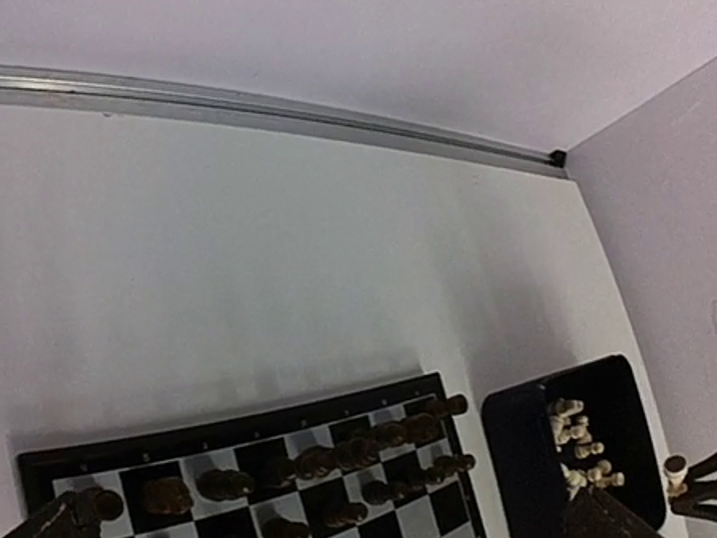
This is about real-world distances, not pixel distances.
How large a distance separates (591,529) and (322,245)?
314 millimetres

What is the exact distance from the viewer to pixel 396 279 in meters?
0.419

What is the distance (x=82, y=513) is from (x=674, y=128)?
773mm

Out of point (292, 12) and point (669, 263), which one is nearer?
point (292, 12)

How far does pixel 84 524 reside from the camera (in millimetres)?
87

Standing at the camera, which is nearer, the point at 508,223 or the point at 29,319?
the point at 29,319

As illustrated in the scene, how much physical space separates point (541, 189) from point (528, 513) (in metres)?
0.404

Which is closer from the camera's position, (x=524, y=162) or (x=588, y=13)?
(x=588, y=13)

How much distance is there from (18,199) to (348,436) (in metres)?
0.234

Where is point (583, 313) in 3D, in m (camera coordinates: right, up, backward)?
(0.261, -0.052, -0.596)

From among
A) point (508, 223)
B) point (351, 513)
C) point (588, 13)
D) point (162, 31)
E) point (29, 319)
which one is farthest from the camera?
point (508, 223)

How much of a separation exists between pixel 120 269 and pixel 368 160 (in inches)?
9.46

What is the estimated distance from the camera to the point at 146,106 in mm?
344

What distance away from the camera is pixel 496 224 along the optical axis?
54.6 centimetres

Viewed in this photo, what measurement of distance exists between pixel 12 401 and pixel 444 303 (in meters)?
0.326

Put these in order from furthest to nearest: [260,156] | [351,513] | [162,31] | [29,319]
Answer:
1. [260,156]
2. [162,31]
3. [351,513]
4. [29,319]

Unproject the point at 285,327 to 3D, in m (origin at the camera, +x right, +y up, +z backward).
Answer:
(-0.046, -0.037, -0.339)

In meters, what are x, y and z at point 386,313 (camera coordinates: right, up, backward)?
(0.021, -0.032, -0.399)

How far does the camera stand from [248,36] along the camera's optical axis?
0.354 meters

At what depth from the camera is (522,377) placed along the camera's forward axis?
47.4 centimetres

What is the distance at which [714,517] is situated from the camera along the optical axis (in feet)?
1.011

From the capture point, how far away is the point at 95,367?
0.254 metres

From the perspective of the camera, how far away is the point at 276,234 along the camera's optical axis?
363 millimetres
